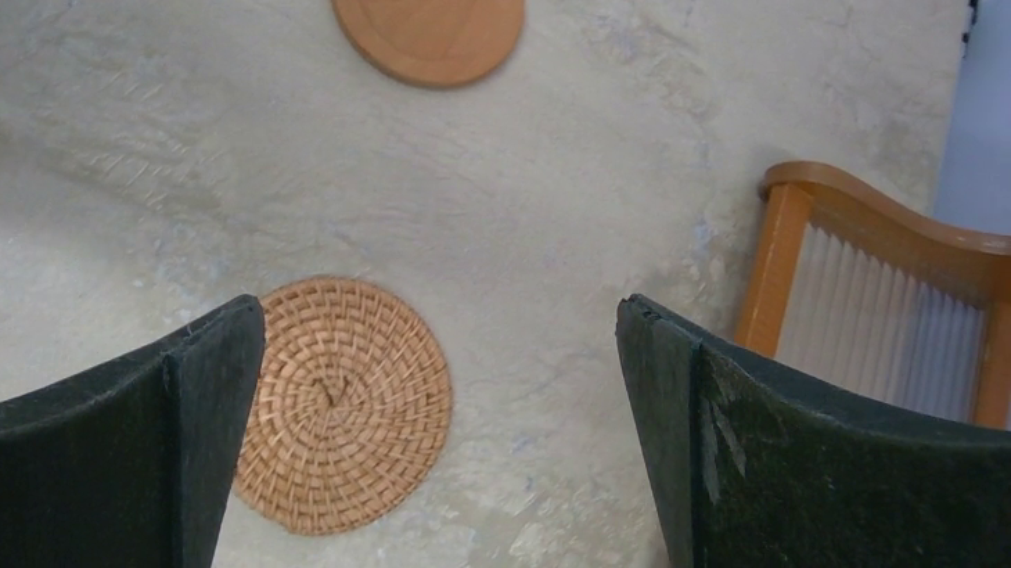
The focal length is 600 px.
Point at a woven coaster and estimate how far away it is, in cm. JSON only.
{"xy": [351, 412], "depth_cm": 24.0}
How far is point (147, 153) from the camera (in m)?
0.230
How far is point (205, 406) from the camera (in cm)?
11.3
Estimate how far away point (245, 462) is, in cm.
22.7
